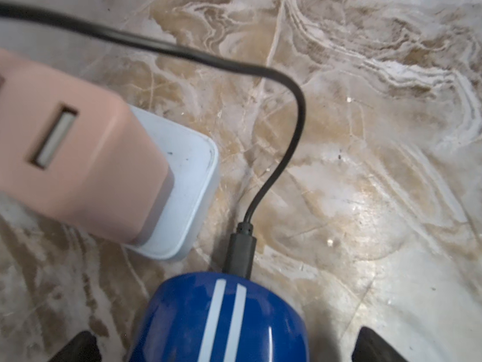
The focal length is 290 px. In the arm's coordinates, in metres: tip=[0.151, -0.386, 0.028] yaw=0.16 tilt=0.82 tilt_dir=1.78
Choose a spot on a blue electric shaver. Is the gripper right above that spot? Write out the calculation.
Blue electric shaver: pixel (216, 357)
Spot straight below the gripper: (225, 343)
Offset right in the picture: about -0.002 m
Offset up in the picture: about 0.000 m
Picture right, in the arm's axes = (cos(yaw), sin(yaw)) = (cos(0.16), sin(0.16)) = (0.987, 0.159)
Picture up, in the arm's axes = (-sin(yaw), cos(yaw)) = (-0.159, 0.987)
Move = offset right * picture right + offset up * picture up = -0.002 * (0.987, 0.159) + 0.000 * (-0.159, 0.987) = (-0.002, 0.000) m
New position = tip + move = (0.151, -0.386) + (-0.002, 0.000) = (0.149, -0.386) m
Length of the move = sqrt((-0.002)^2 + 0.000^2) = 0.002 m
Lined up (within 0.02 m)? 0.002 < 0.02, so yes
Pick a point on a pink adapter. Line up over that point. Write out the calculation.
Pink adapter: pixel (49, 151)
Spot straight below the gripper: (225, 343)
Offset right in the picture: about -0.030 m
Offset up in the picture: about 0.038 m
Picture right, in the arm's axes = (cos(yaw), sin(yaw)) = (cos(0.16), sin(0.16)) = (0.987, 0.159)
Picture up, in the arm's axes = (-sin(yaw), cos(yaw)) = (-0.159, 0.987)
Move = offset right * picture right + offset up * picture up = -0.030 * (0.987, 0.159) + 0.038 * (-0.159, 0.987) = (-0.036, 0.033) m
New position = tip + move = (0.151, -0.386) + (-0.036, 0.033) = (0.115, -0.353) m
Length of the move = sqrt((-0.036)^2 + 0.033^2) = 0.049 m
Lined up already (within 0.02 m)? 0.049 >= 0.02, so no
